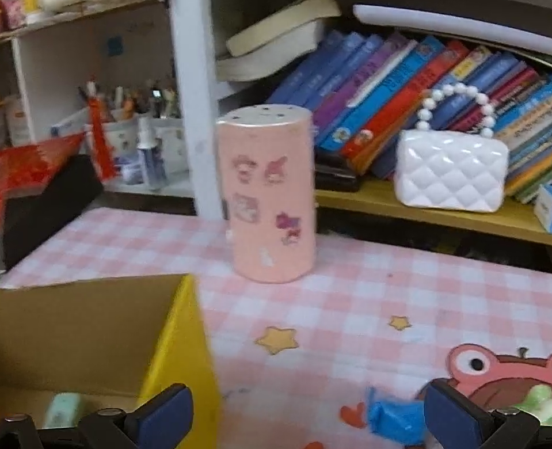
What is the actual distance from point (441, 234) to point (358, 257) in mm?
129

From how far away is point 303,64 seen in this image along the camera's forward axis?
51.7 centimetres

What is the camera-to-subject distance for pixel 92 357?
0.279 metres

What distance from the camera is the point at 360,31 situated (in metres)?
0.486

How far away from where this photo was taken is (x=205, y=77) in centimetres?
46.9

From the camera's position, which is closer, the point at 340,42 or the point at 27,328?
the point at 27,328

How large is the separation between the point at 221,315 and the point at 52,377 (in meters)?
0.165

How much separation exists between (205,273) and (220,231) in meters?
0.086

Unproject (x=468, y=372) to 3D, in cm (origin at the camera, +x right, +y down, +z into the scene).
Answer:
(15.4, 11.6, 30.6)

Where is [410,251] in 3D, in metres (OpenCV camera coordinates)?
(0.149, 0.028, 0.464)

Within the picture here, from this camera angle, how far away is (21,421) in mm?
81

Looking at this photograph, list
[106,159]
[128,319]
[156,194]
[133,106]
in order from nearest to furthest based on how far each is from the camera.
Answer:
[128,319] → [106,159] → [156,194] → [133,106]

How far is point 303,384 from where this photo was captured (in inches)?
12.28

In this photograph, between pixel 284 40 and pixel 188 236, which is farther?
pixel 188 236

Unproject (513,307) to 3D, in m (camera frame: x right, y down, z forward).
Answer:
(0.232, 0.076, 0.371)

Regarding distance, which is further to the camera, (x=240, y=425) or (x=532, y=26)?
(x=532, y=26)

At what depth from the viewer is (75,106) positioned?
2.542 ft

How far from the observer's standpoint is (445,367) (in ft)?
1.025

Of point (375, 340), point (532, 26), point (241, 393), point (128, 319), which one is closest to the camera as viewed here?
point (128, 319)

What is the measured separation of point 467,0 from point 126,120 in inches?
22.28

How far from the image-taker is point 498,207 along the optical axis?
1.525 feet

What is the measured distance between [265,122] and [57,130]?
21.26 inches

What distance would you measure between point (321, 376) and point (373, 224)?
0.866 ft
